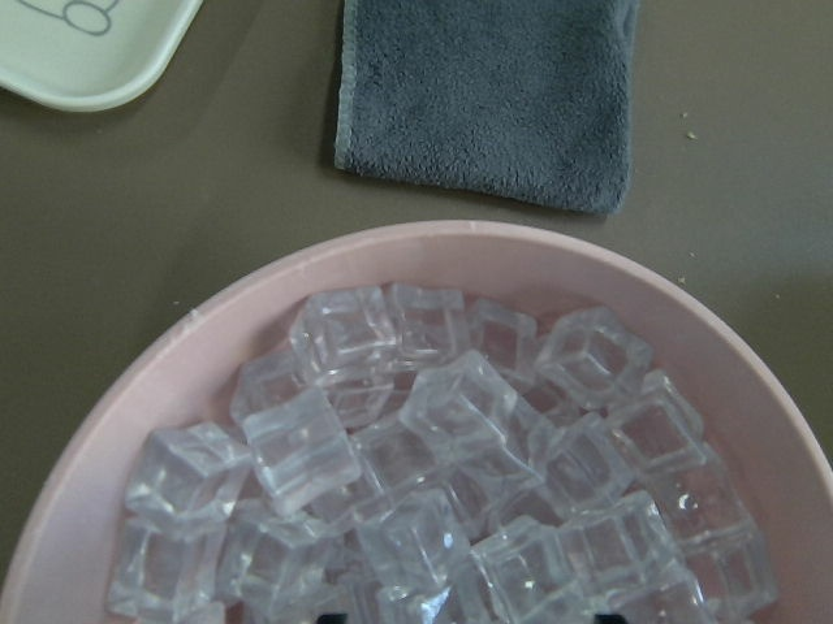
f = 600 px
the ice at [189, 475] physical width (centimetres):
2.8
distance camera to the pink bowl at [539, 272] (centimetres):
17.5
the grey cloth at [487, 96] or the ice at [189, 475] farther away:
grey cloth
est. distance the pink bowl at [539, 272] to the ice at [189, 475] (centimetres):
11.3
